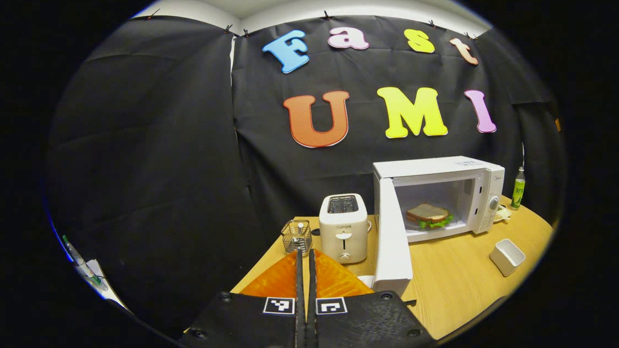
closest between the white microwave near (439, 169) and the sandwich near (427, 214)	The white microwave
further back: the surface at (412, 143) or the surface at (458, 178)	The surface at (412, 143)
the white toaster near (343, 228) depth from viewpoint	14.8 in
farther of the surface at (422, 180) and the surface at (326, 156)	The surface at (326, 156)
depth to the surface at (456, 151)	25.3 in
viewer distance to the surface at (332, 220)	15.1 in
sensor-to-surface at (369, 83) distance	27.2 in
